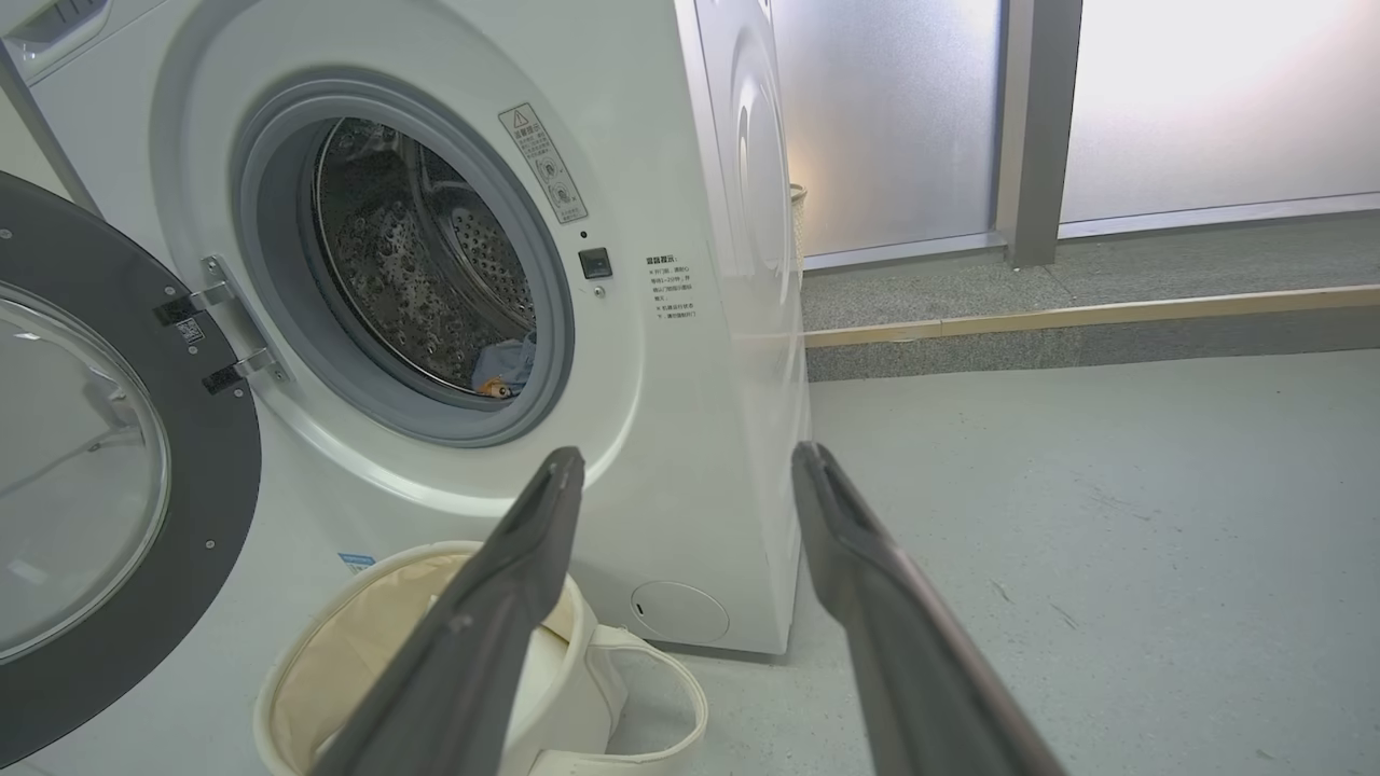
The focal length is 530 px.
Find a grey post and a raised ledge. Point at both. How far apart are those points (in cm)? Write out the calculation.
Grey post: pixel (1036, 120), depth ≈ 102.1 cm
Raised ledge: pixel (1079, 333), depth ≈ 98.6 cm
Offset across the image ≈ 43.0 cm
Depth offset = 102.1 - 98.6 = 3.5 cm
Distance = √(offset across the image² + depth offset²) = √(43.0² + 3.5²) = 43.1 cm
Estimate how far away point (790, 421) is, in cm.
68.5
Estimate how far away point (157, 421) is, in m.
0.479
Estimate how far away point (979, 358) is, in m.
1.060
